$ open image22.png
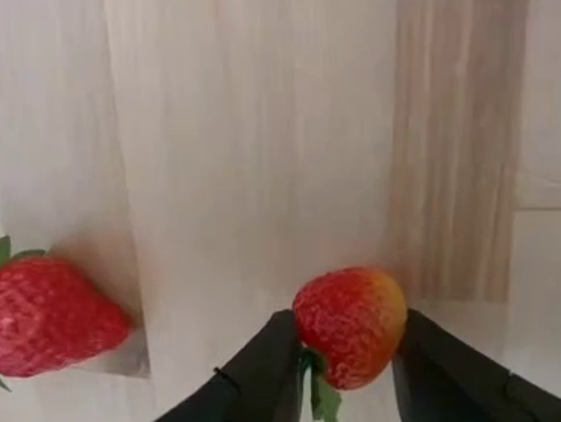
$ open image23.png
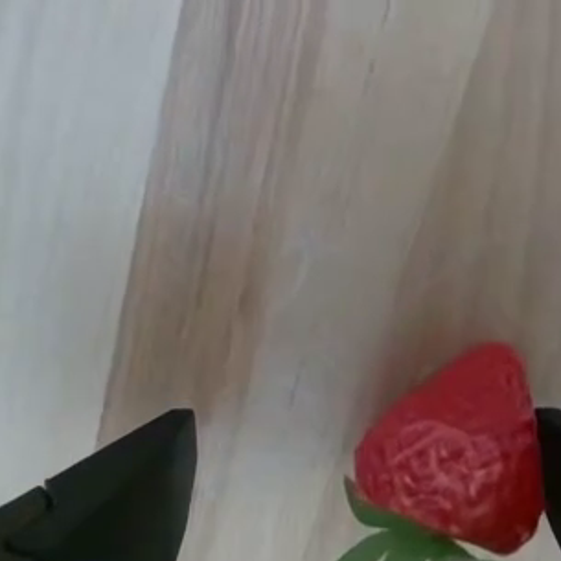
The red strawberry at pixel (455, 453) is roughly 25 millimetres across.
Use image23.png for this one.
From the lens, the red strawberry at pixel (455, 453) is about 90 millimetres away.
